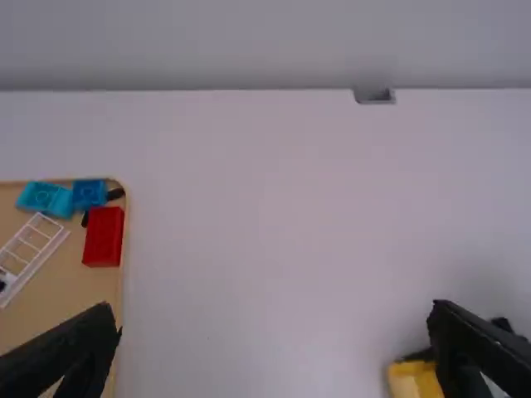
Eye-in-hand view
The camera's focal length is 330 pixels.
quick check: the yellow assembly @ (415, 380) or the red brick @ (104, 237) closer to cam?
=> yellow assembly
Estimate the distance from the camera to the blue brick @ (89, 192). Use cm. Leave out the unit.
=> 37.0
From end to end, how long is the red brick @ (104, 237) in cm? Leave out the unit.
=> 6.7
